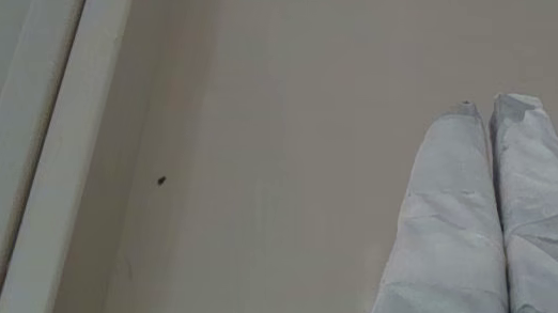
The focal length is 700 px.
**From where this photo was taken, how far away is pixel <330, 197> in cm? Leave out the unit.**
22.9

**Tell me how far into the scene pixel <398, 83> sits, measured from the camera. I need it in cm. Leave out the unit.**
24.3

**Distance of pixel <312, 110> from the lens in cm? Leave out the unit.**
24.1

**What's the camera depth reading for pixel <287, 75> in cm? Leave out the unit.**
25.0

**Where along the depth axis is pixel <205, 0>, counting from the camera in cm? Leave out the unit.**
27.2

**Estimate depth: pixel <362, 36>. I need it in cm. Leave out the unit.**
25.6

